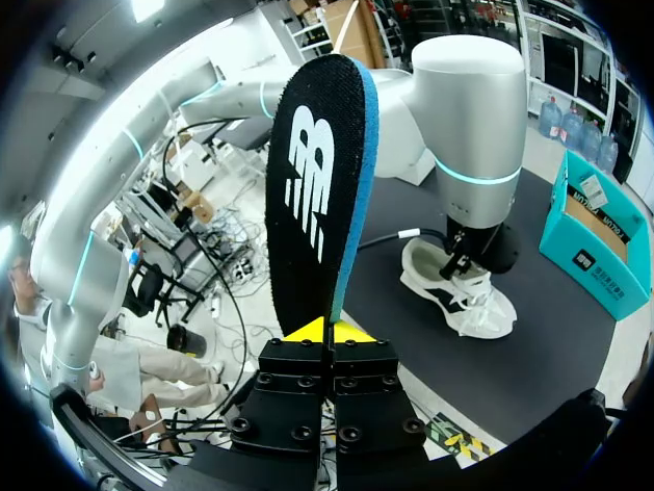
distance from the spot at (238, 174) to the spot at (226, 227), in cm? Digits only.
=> 123.8
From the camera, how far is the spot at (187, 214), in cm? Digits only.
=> 206.7
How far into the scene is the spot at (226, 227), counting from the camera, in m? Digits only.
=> 2.110
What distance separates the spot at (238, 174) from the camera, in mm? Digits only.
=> 2958
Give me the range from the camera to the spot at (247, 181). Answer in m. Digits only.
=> 2.712
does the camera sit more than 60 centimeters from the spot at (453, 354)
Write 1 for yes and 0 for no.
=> 0
